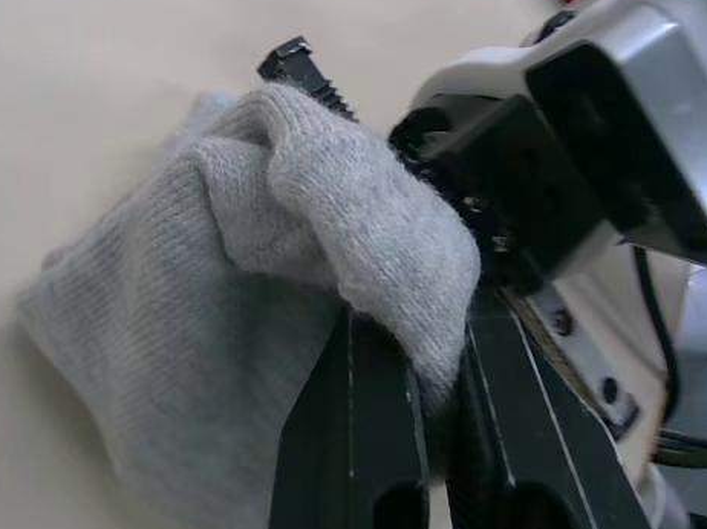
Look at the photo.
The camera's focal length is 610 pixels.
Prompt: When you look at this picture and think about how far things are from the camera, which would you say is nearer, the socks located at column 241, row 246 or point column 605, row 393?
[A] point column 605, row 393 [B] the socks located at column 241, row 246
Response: [B] the socks located at column 241, row 246

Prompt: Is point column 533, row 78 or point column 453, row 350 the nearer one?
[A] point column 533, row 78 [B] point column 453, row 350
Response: [B] point column 453, row 350

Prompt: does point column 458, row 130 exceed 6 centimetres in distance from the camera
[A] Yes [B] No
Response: [A] Yes

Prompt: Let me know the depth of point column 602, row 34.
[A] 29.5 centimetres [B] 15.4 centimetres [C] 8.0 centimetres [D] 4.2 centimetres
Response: [C] 8.0 centimetres

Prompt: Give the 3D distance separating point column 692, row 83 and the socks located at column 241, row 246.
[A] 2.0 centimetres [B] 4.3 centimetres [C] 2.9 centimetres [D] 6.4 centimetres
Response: [D] 6.4 centimetres

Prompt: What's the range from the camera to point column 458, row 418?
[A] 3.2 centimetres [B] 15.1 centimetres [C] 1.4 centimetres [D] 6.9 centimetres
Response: [D] 6.9 centimetres

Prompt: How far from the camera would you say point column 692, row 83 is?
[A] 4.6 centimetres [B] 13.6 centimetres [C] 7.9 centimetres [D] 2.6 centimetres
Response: [C] 7.9 centimetres

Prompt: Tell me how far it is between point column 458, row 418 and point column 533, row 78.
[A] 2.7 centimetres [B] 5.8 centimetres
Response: [B] 5.8 centimetres

